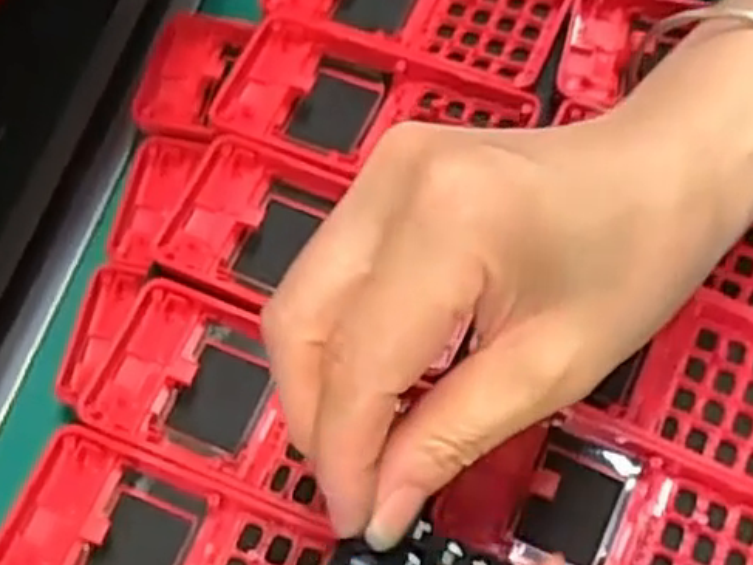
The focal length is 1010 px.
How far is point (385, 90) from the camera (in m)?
0.398
